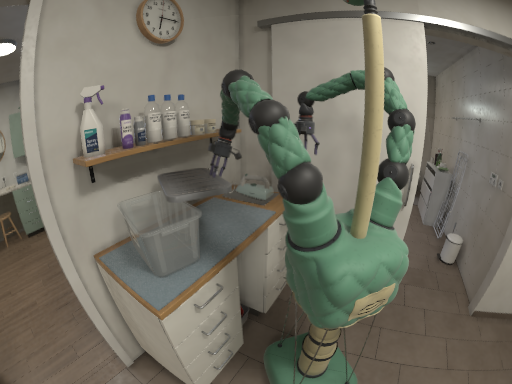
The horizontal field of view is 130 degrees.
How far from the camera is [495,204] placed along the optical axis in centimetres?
120.8

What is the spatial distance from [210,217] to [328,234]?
0.806m

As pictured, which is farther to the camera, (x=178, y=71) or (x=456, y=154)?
(x=456, y=154)

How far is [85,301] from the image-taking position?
795 millimetres

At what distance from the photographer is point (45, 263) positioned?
5.943 ft

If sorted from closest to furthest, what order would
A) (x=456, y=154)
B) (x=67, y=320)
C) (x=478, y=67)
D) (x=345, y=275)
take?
(x=345, y=275), (x=67, y=320), (x=478, y=67), (x=456, y=154)

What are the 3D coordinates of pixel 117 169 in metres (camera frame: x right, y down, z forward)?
(-0.658, -0.107, 0.930)

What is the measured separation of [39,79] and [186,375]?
143.8 centimetres

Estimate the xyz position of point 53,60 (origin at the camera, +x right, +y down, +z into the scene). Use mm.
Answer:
(-800, -520, 522)

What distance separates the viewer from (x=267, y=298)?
4.714ft

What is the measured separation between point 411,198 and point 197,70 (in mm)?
1585

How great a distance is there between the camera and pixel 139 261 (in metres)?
0.839

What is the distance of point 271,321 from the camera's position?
4.919 feet

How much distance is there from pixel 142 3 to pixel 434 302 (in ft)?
9.755

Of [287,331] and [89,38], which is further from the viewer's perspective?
[287,331]

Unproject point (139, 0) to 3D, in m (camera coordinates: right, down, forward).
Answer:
(-0.593, -0.975, 0.743)

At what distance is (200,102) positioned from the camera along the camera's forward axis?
1.330 meters

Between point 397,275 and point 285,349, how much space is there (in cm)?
88.9

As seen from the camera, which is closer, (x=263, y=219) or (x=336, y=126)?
(x=263, y=219)

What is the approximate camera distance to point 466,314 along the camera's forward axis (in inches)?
45.41

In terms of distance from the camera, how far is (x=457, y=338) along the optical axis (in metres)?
0.984

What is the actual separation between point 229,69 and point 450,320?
2725 millimetres

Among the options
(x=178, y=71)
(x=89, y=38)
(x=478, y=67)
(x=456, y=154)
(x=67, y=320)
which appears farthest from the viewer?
(x=456, y=154)
